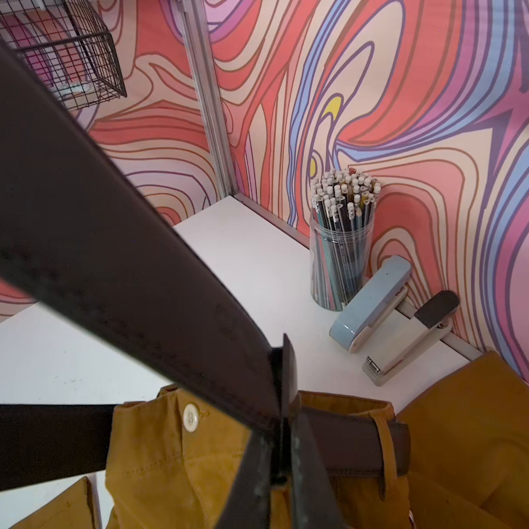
how far from the pencil cup are the gripper tips right now
Round it.

31 cm

